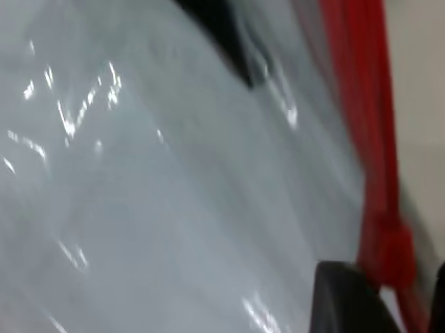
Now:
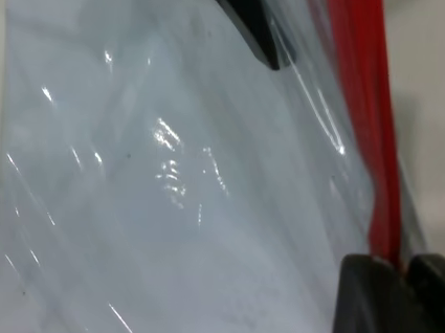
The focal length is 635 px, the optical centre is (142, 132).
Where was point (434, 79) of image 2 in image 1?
[403, 111]
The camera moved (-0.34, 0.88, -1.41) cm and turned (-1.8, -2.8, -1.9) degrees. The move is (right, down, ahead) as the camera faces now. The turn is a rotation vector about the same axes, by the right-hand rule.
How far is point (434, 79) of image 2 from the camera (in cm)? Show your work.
In image 1: (403, 111)
Lens distortion: small
With the camera's turn undone = (403, 111) rotated by (1.8, 2.8, 1.9) degrees = (441, 100)
Disparity in y = 100 - 79 = 21 px
Pixels from centre = 100 - 132 = -32 px
Depth = (focal length × move down - pixels from centre × move ahead) / disparity = (635 × 0.88 - (-32) × (-1.41)) / 21 = (558.8 - 45.12) / 21 = 513.68 / 21 = 24.5 cm
